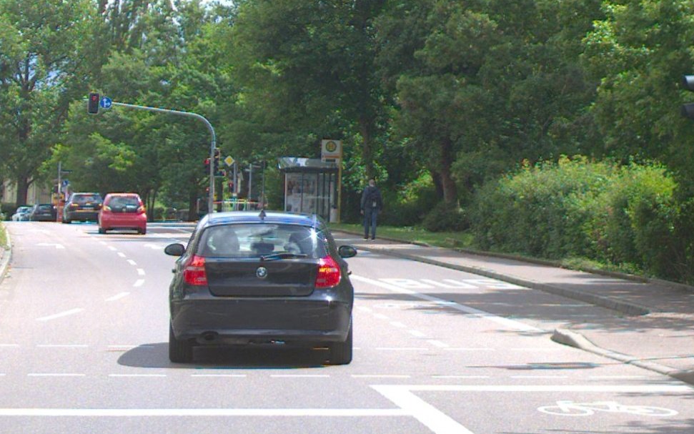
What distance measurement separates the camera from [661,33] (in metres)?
34.5

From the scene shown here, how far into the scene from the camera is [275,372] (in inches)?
852

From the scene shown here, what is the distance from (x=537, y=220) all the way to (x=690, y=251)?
1450 cm

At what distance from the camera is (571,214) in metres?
54.2

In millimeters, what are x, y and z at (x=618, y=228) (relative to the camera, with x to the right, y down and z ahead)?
(5570, 241, 50321)

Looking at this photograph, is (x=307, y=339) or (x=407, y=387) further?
(x=307, y=339)

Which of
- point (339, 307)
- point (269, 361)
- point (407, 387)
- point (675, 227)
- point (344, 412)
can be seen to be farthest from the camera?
point (675, 227)

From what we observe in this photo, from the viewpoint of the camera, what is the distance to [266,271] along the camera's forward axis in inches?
853

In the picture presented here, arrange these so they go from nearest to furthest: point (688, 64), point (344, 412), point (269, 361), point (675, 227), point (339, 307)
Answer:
point (344, 412)
point (339, 307)
point (269, 361)
point (688, 64)
point (675, 227)

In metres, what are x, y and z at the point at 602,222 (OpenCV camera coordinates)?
(5.43, 0.10, 52.05)

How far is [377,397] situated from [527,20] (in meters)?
48.8

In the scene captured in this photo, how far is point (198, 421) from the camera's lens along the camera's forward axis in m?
16.8

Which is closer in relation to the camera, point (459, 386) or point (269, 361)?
point (459, 386)

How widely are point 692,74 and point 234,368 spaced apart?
46.3 ft

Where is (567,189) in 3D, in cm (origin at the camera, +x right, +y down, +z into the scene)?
(489, -62, 5439)

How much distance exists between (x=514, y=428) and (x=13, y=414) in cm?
354

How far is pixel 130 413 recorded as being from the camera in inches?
686

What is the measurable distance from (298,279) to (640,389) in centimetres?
324

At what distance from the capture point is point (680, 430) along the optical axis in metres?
16.7

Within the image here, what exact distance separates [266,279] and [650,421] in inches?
206

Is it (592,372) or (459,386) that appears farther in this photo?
(592,372)

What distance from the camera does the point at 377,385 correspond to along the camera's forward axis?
20.4m

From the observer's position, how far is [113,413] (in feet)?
57.1
